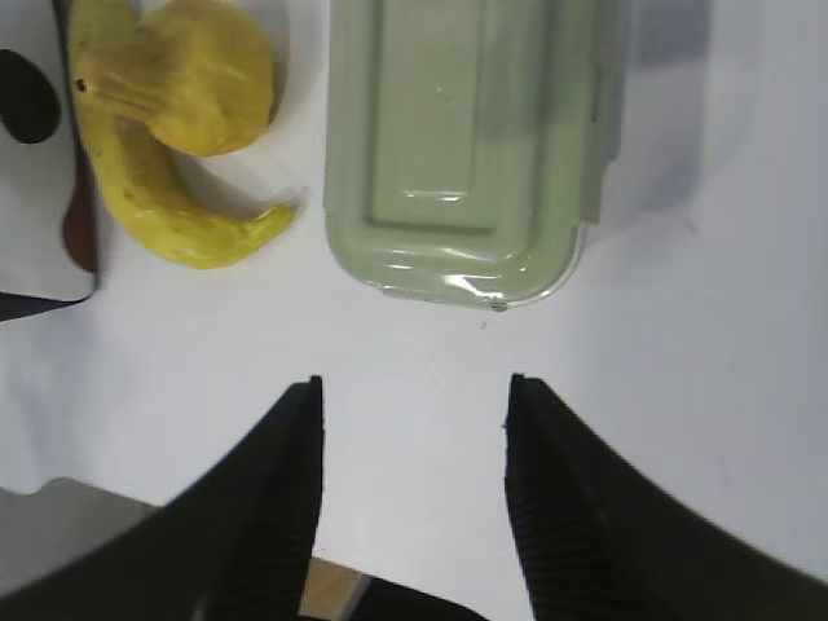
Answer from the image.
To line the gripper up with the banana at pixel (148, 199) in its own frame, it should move 13.2 cm left and 2.3 cm down.
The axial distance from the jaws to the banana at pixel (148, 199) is 22.4 cm.
